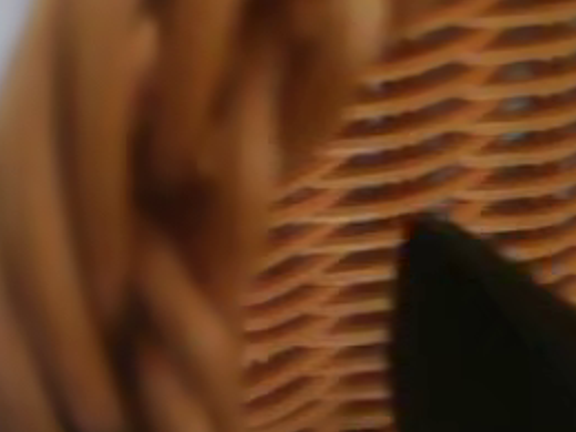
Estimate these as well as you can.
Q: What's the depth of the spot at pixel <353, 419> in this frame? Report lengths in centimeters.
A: 19.1 centimeters.
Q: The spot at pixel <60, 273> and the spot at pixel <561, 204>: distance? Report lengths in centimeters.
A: 7.8 centimeters.
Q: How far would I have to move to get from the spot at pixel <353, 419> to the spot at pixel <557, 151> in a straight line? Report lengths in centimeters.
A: 5.3 centimeters.
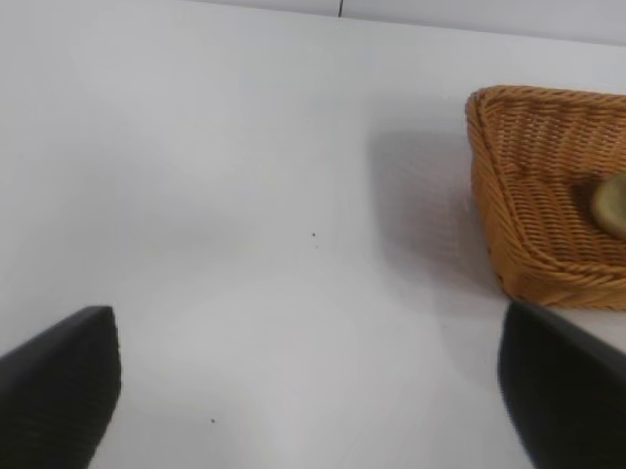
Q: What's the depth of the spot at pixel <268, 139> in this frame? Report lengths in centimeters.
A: 52.4 centimeters.
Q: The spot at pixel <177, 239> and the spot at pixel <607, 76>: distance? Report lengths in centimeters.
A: 51.3 centimeters.
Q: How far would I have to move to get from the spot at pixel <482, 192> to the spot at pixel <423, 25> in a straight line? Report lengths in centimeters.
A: 30.9 centimeters.
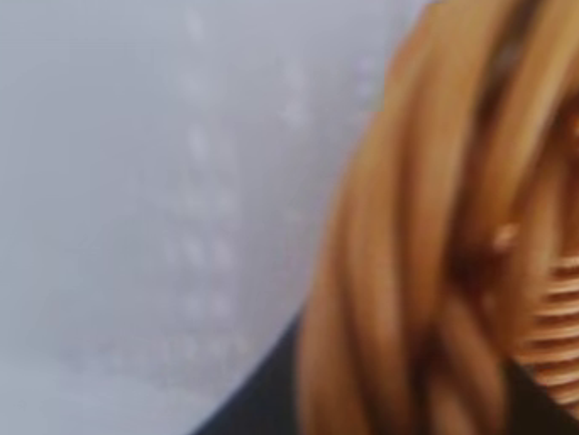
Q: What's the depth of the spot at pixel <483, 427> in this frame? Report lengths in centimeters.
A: 8.2 centimeters.
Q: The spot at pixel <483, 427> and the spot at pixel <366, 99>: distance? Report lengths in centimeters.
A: 9.0 centimeters.
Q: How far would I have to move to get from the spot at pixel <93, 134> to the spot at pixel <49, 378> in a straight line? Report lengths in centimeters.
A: 5.1 centimeters.
